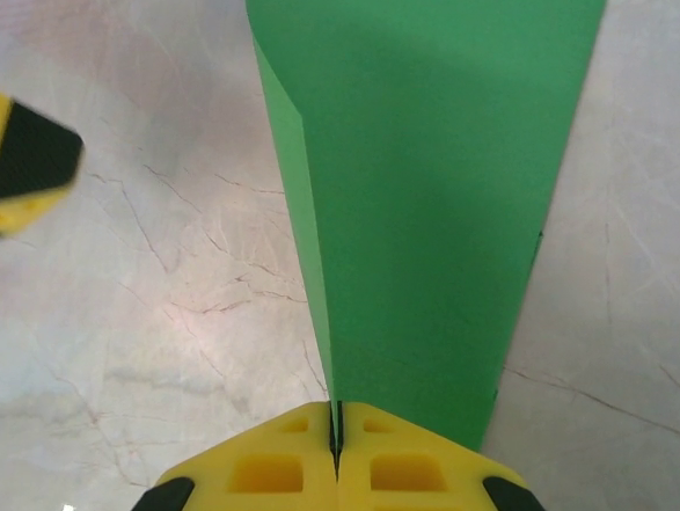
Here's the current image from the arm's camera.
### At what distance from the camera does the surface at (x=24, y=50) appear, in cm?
29.7 centimetres

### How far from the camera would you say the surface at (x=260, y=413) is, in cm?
14.0 centimetres

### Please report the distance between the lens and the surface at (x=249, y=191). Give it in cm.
16.2 centimetres

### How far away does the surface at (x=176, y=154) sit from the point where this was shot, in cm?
18.9 centimetres

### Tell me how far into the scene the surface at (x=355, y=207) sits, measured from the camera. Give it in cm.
13.4 centimetres

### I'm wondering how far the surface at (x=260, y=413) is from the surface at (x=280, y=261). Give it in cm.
4.8 centimetres

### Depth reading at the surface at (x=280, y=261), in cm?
14.9 centimetres

